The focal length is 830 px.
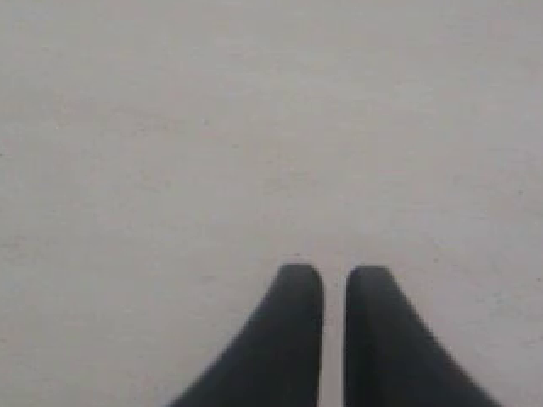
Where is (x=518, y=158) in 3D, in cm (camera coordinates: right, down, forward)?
(13.0, -2.3, 42.9)

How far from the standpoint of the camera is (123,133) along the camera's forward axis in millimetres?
412

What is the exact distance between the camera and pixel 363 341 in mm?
94

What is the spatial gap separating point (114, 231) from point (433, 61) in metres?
0.229

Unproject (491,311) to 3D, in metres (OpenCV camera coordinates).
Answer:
(0.092, 0.045, 0.349)

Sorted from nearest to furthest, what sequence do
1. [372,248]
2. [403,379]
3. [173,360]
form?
[403,379] < [173,360] < [372,248]

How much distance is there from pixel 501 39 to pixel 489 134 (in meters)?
0.108

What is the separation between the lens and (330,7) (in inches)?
20.78

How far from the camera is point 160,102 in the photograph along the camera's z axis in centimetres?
43.4

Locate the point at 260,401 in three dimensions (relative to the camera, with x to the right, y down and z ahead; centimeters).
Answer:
(-0.1, 1.8, 8.0)

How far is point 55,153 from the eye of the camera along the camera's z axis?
1.298 ft

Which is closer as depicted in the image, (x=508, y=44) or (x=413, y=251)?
(x=413, y=251)

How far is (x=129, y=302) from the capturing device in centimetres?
33.5

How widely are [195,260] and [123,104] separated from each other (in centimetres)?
11.4

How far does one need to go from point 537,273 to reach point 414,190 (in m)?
0.070

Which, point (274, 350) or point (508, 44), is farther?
point (508, 44)

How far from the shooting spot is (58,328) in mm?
323

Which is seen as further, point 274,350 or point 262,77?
point 262,77

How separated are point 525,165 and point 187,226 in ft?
0.589

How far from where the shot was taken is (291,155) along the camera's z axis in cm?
41.2

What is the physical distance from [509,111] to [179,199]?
0.199 metres

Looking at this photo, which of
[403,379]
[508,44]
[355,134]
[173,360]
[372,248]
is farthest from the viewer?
[508,44]

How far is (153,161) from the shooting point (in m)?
0.398
